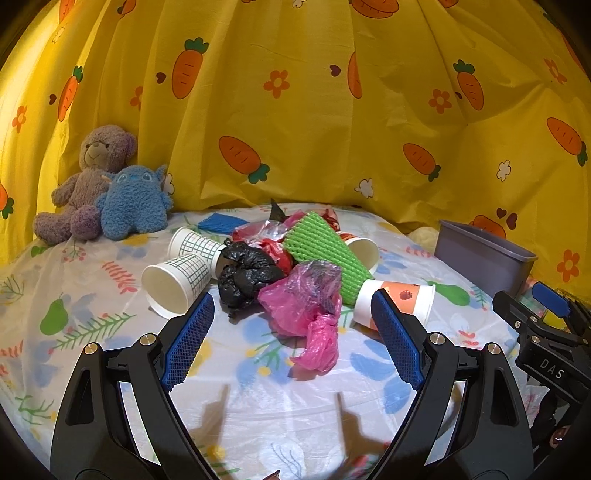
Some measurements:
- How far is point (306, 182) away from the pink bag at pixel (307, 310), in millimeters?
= 452
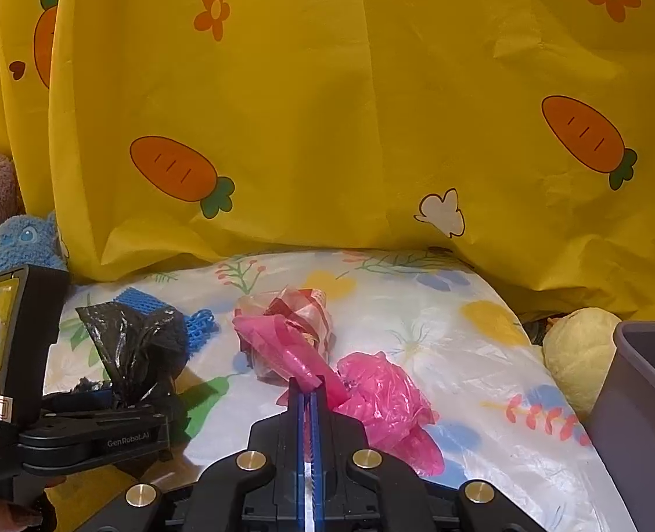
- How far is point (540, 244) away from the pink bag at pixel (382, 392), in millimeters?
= 393
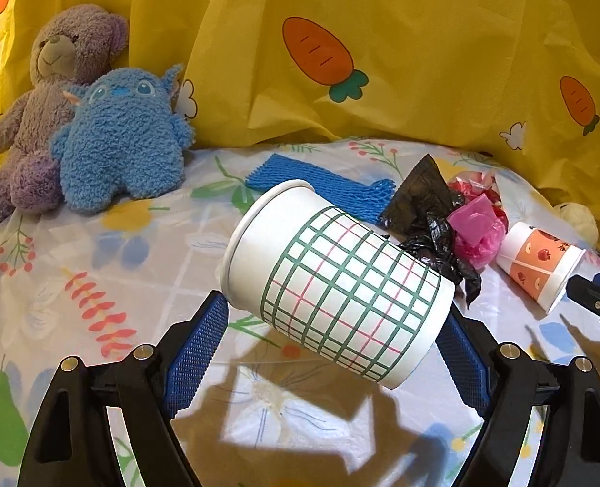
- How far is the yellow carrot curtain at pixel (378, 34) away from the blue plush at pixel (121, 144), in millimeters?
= 380
